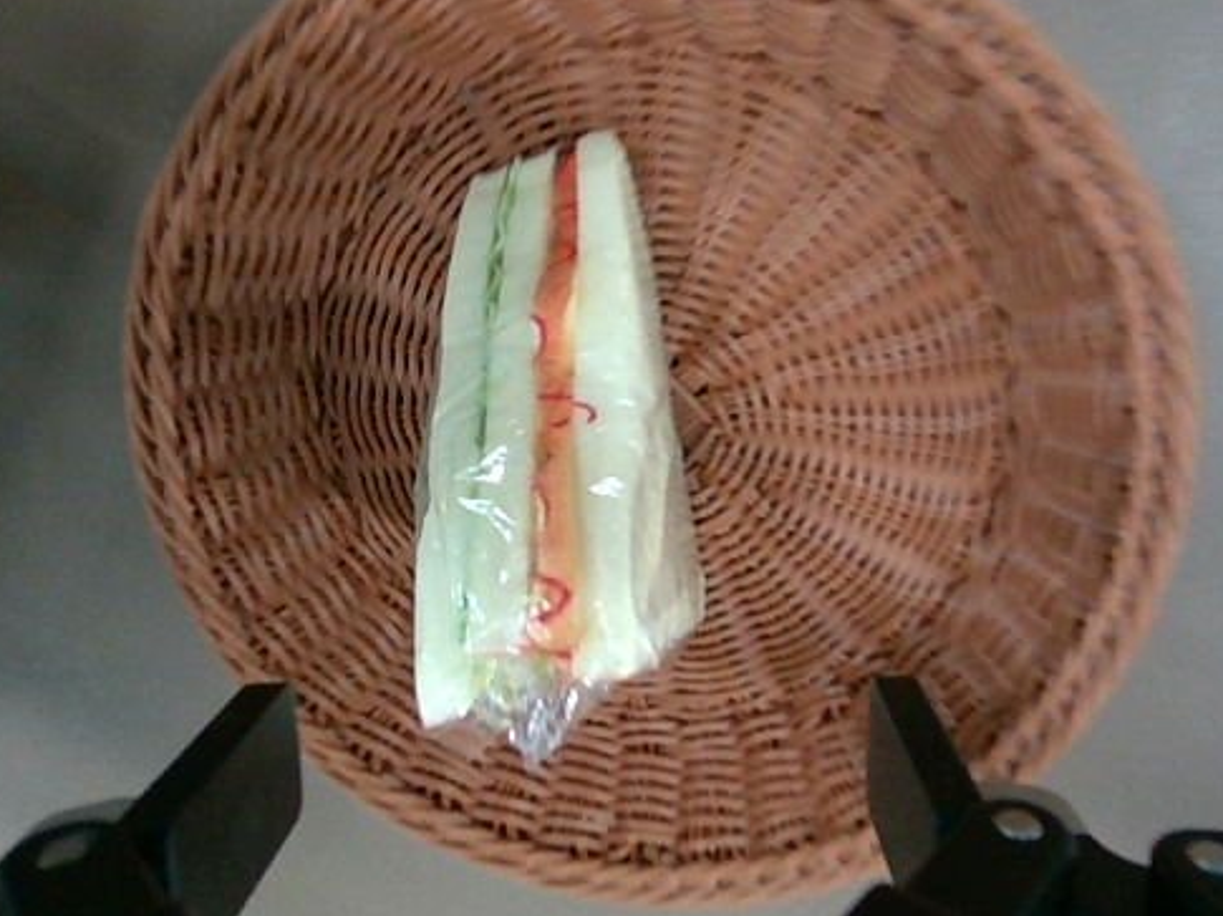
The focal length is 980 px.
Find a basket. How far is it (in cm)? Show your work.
Pixel: (962, 357)
Opposite edges: (214, 643), (1105, 122)
Apparent span = √((1105 − 214)² + (643 − 122)²) = 1032 px
Physical span ≈ 28.8 cm
Depth = focal length × physical span / apparent span = 980 × 28.8 / 1032 = 27.3 cm
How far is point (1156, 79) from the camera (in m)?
0.278
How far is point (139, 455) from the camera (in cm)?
28.3
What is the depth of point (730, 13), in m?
0.260
